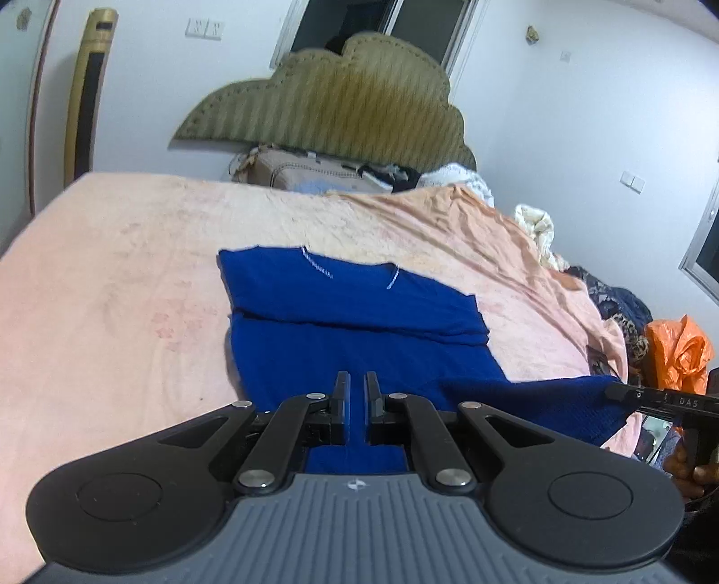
further back: the spot at 597,138 or the spot at 255,188: The spot at 597,138.
farther target (the spot at 91,273, the spot at 563,181): The spot at 563,181.
viewer distance to the spot at 500,194: 242.3 centimeters.
larger camera distance the spot at 164,415 or the spot at 253,293: The spot at 253,293.
Euclidean the spot at 500,194–the spot at 255,188: 219.2 centimeters.
estimated 3D distance, the spot at 563,181 to the spot at 91,273: 258.7 centimeters.
